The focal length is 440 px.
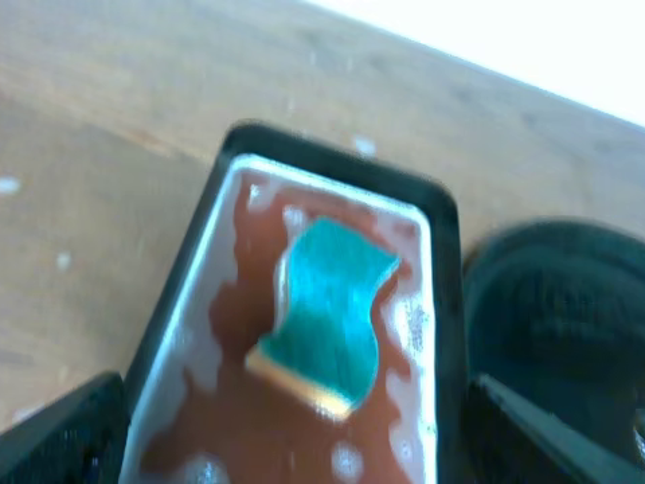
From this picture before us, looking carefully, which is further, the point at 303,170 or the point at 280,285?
the point at 303,170

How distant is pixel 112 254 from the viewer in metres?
0.276

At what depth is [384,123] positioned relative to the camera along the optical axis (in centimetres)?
45.7

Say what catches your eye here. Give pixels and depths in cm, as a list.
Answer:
- teal sponge (325, 316): 26.4 cm

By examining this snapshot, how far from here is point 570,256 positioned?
0.404 meters

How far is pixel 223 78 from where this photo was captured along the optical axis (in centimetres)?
41.7

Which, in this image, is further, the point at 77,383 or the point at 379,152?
the point at 379,152

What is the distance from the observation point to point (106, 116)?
34.3 cm

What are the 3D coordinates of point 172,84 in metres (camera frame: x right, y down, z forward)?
(-0.137, -0.145, 0.391)

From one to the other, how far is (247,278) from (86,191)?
0.132m

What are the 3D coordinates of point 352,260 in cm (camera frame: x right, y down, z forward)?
(2.0, 1.2, 29.5)

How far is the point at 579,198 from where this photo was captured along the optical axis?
48.3 cm

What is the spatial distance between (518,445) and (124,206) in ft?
0.948

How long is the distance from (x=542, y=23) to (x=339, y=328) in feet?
1.679

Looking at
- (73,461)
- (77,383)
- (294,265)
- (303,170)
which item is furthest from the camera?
(303,170)

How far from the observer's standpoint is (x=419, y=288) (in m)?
0.327

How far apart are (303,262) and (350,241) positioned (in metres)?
0.040

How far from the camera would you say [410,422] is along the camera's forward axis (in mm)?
265
